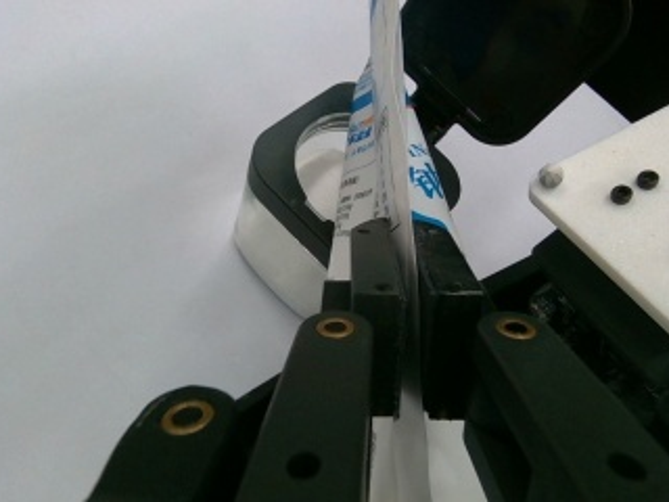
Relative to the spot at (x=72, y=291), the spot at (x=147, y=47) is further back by 63 mm.
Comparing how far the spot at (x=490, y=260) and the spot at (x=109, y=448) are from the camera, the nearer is the spot at (x=109, y=448).
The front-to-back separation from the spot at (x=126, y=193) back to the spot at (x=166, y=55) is 40 mm.
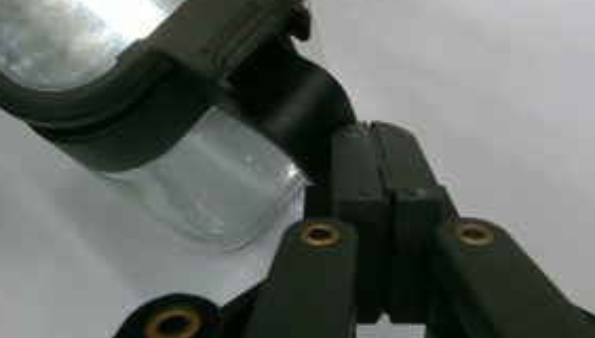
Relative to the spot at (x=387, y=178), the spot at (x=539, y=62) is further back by 83 mm.
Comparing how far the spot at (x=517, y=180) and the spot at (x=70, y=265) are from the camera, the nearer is the spot at (x=517, y=180).
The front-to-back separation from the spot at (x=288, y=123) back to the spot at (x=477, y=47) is 82 mm.
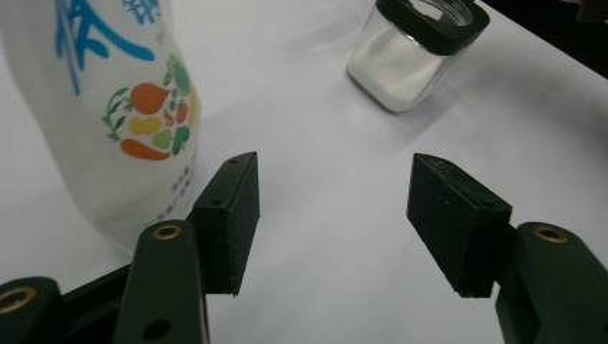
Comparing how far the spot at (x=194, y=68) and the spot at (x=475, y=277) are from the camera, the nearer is the spot at (x=475, y=277).
